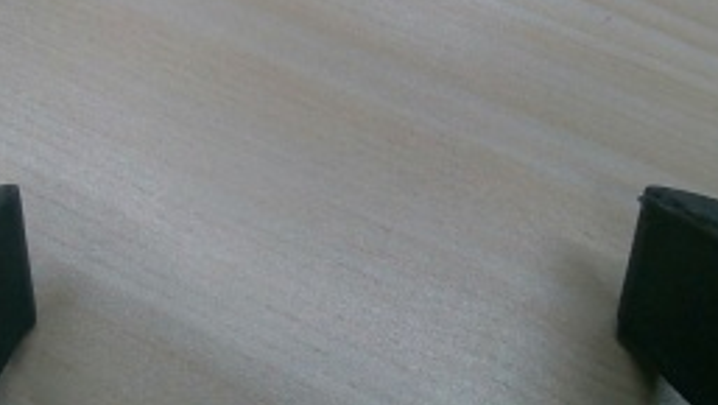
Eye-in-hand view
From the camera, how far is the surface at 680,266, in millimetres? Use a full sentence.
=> In camera coordinates, the surface at 680,266 has a depth of 81 millimetres.
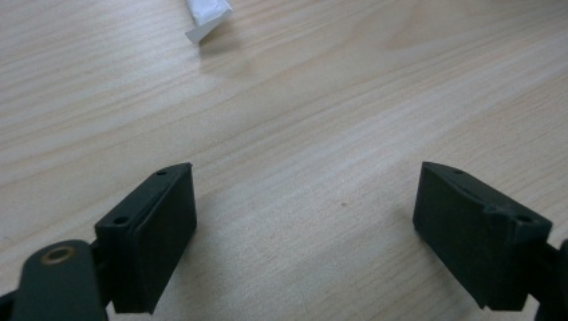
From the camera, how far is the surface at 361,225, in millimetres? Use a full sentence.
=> In camera coordinates, the surface at 361,225 has a depth of 102 millimetres.
